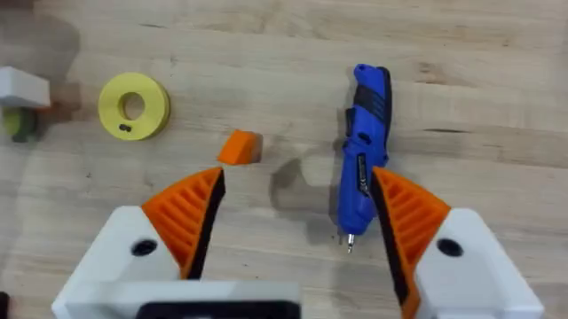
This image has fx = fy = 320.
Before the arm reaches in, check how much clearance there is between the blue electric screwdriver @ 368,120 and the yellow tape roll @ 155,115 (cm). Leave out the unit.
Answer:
22
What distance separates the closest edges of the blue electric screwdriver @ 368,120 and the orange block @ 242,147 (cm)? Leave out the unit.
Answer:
10
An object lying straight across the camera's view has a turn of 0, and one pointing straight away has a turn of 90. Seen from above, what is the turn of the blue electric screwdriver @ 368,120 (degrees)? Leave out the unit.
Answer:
85
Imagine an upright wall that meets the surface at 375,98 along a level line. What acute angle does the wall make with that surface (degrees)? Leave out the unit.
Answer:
86
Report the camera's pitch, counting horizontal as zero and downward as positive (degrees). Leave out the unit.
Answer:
86
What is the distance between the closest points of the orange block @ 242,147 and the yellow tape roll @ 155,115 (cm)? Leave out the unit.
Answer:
10
